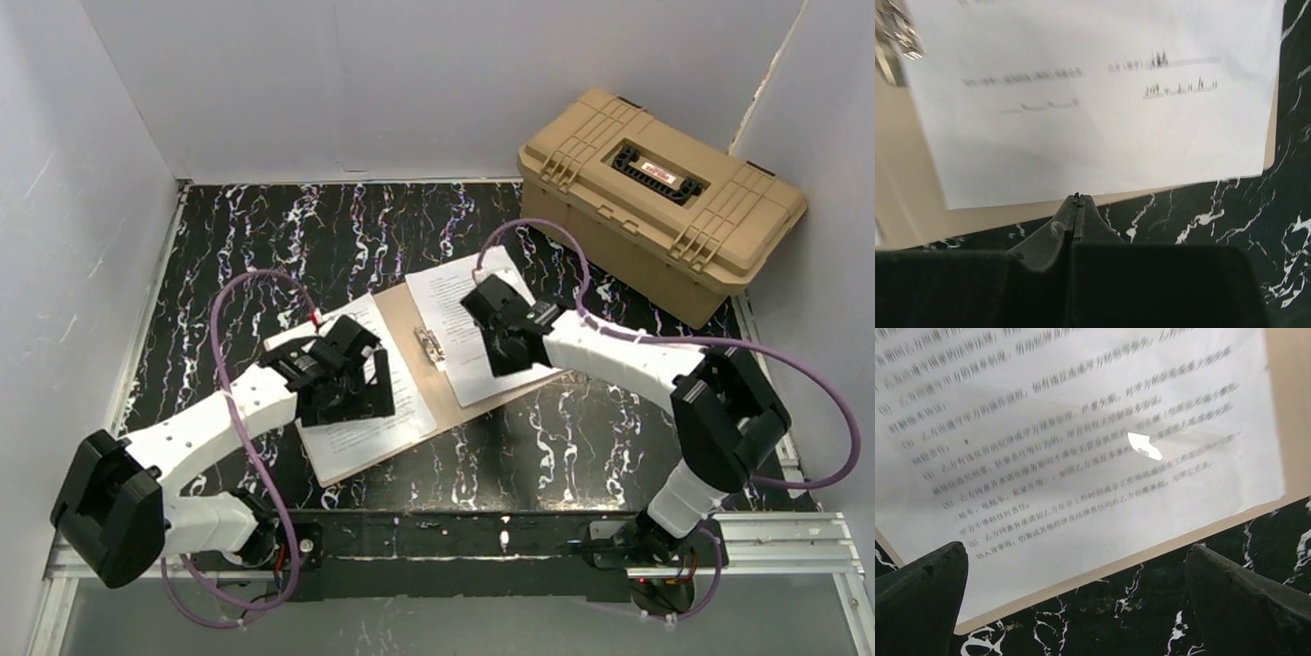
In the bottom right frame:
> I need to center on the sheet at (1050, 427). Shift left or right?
Left
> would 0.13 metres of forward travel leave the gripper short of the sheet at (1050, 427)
No
